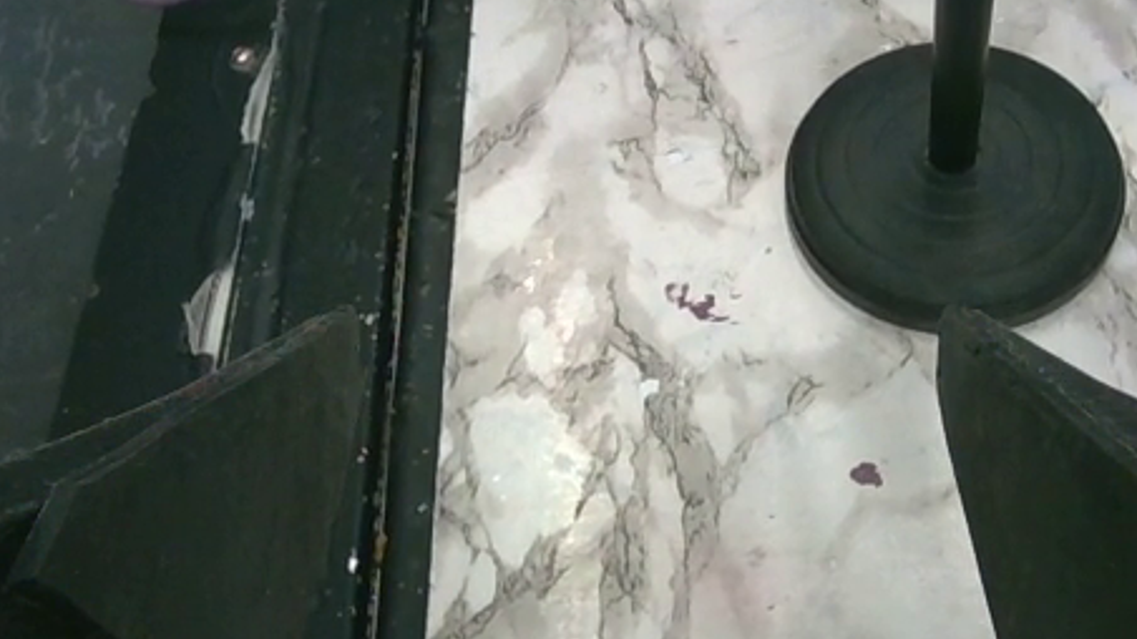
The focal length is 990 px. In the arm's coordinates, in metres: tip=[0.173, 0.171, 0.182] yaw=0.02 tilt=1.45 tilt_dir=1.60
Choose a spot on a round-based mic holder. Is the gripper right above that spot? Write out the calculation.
Round-based mic holder: pixel (957, 177)
Spot straight below the gripper: (742, 590)
Gap right in the picture ≈ 0.081 m
Gap up in the picture ≈ 0.126 m
Picture right, in the arm's axes = (cos(yaw), sin(yaw)) = (cos(0.02), sin(0.02)) = (1.000, 0.020)
Picture up, in the arm's axes = (-sin(yaw), cos(yaw)) = (-0.020, 1.000)
Move = gap right × picture right + gap up × picture up = 0.081 × (1.000, 0.020) + 0.126 × (-0.020, 1.000) = (0.078, 0.128) m
Target = tip + move = (0.173, 0.171) + (0.078, 0.128) = (0.251, 0.299) m
Length of the move = √(0.078² + 0.128²) = 0.150 m
Lined up (within 0.02 m)? 0.150 ≥ 0.02, so no
